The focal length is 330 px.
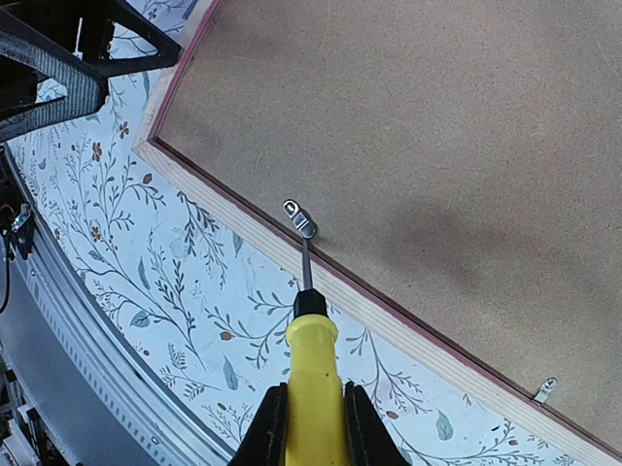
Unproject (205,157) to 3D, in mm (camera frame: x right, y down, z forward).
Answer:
(-66, -45, 195)

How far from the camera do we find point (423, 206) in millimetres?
153

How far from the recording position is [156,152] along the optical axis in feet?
0.656

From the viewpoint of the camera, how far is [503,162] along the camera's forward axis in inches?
5.34

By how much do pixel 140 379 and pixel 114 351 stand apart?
0.139 feet

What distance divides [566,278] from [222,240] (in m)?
0.203

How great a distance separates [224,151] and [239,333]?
0.398 feet

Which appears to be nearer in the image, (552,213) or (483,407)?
(552,213)

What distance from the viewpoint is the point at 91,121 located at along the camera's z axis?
25.5 centimetres

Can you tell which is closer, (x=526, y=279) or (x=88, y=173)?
(x=526, y=279)

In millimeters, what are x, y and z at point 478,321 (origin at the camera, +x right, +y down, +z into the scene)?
(84, 46, 149)

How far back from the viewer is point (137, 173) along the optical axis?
236mm

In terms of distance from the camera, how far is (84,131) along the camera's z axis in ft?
0.858

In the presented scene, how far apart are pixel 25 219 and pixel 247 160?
358 millimetres

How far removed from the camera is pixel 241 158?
18.5cm

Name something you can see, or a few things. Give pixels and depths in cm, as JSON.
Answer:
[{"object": "small metal clip", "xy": [299, 218], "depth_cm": 17.6}, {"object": "yellow-handled screwdriver", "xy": [313, 380], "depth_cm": 8.8}]

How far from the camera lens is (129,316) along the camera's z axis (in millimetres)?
263

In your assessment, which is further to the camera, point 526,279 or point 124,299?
point 124,299
